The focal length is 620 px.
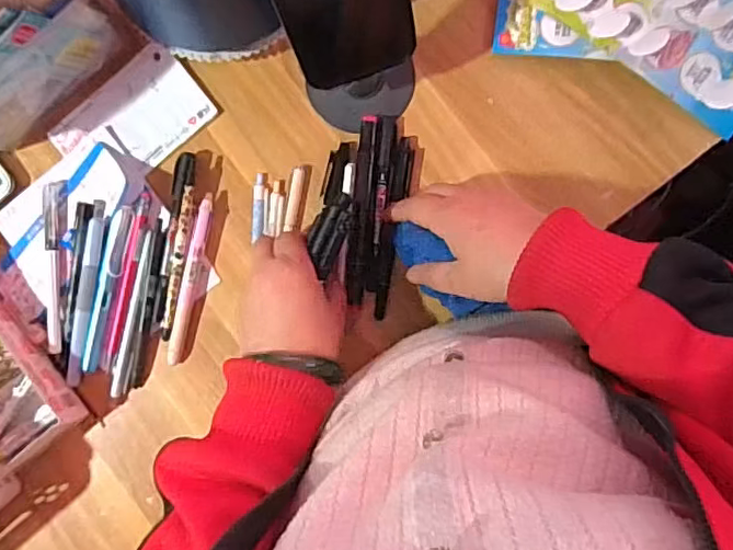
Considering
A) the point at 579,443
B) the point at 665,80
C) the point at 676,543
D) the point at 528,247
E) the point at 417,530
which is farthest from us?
the point at 665,80

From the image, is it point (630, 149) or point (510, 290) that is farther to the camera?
point (630, 149)

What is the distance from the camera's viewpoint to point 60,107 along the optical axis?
1.676ft

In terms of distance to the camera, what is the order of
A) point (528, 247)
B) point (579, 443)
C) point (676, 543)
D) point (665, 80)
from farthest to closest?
point (665, 80), point (528, 247), point (579, 443), point (676, 543)

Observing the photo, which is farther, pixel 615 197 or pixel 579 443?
pixel 615 197

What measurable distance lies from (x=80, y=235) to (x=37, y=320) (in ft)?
0.263

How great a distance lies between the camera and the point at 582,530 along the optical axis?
0.198 m

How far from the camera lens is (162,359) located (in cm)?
51.5

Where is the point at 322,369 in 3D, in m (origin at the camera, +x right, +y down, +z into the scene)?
(-0.030, 0.065, 0.431)

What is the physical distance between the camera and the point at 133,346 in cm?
51.2

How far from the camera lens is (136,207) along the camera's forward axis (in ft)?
1.641

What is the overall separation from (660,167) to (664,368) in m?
0.232

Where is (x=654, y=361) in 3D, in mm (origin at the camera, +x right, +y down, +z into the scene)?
(147, 44, 319)

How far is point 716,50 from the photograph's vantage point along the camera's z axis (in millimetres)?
470

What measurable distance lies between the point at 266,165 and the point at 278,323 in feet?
0.497

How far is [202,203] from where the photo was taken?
0.501 m

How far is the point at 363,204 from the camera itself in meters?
0.494

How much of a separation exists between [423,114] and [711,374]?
0.291 meters

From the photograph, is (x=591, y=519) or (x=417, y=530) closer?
(x=591, y=519)

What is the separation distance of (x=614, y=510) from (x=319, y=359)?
0.251 m

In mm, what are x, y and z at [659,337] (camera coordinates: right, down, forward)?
(149, 32, 318)

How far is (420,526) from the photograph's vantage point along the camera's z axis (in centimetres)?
23.3

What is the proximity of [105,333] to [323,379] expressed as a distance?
200mm
